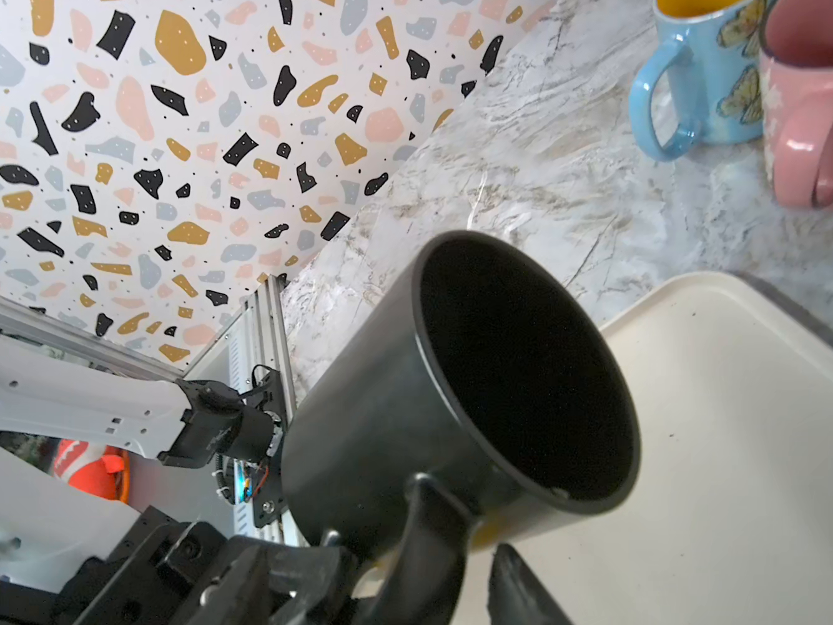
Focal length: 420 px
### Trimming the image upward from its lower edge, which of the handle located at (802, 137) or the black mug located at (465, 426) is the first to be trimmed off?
The black mug

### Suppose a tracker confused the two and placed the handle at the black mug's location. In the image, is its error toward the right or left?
Left

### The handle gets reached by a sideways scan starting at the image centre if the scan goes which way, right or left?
Right

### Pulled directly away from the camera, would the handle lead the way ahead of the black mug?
Yes

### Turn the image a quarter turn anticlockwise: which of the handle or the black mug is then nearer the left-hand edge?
The handle

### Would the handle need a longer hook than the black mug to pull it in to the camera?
Yes

